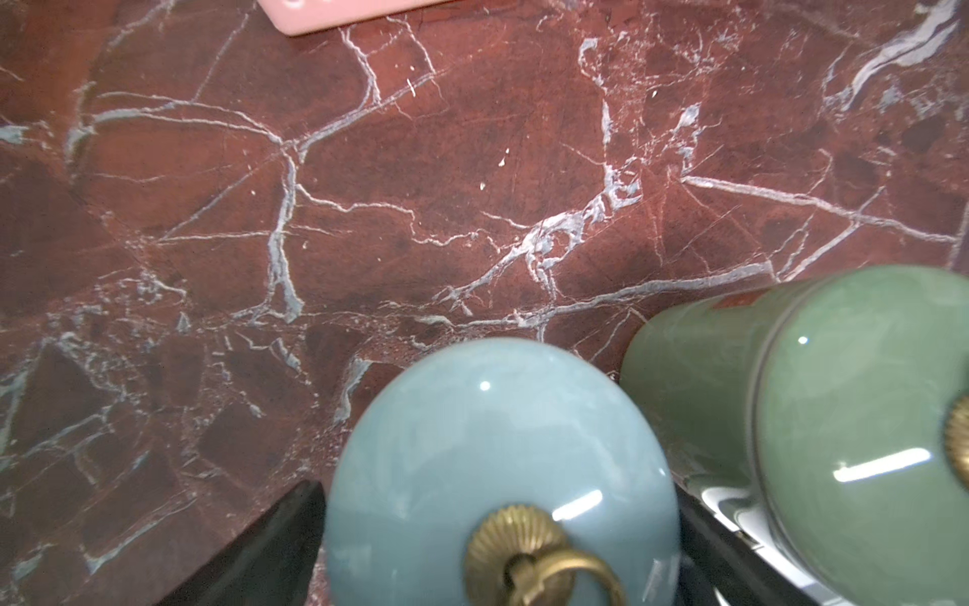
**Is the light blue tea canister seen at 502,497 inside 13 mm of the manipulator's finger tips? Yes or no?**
No.

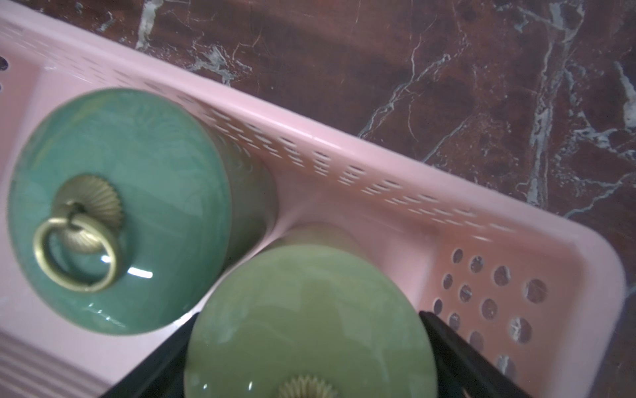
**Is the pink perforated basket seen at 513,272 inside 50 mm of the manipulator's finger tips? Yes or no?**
No.

